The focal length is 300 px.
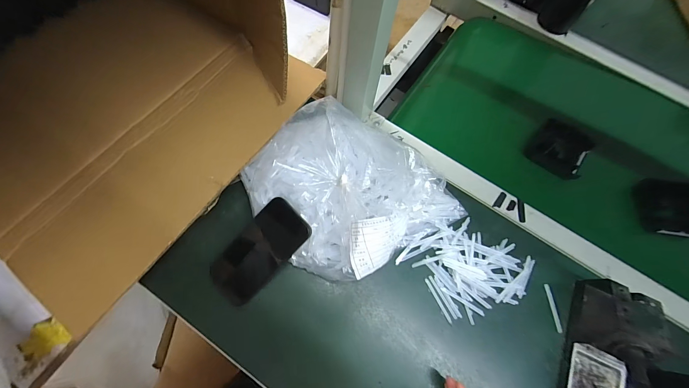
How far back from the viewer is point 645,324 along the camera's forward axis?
1.155ft

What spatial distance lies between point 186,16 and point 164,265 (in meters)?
0.530

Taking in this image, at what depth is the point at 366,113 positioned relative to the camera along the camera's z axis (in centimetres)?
50.7

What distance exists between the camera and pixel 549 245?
46.1cm

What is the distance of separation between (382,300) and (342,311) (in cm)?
5.9

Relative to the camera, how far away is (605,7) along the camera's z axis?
664 millimetres

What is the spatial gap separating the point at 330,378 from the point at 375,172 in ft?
0.965

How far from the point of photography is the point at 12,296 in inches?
14.57

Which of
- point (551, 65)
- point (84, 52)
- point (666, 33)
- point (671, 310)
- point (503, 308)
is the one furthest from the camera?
point (551, 65)

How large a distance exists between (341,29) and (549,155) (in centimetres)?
39.3

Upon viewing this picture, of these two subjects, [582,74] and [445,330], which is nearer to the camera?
[445,330]

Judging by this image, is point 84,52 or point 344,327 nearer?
point 344,327

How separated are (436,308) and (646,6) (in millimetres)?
822

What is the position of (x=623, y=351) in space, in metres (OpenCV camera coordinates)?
(0.337, 0.189, 0.358)

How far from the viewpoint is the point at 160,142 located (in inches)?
18.43

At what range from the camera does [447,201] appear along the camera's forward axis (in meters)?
0.449

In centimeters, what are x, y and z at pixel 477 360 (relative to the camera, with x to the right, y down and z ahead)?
(17.9, 22.5, 40.0)

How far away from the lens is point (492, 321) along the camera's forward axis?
415mm

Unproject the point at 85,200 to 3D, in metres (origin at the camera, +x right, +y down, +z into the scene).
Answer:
(-0.375, 0.010, 0.429)

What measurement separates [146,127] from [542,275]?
0.648 meters

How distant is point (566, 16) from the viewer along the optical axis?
599mm

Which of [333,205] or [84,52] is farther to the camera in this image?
[84,52]

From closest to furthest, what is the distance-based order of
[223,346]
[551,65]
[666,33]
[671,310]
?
[223,346], [671,310], [666,33], [551,65]
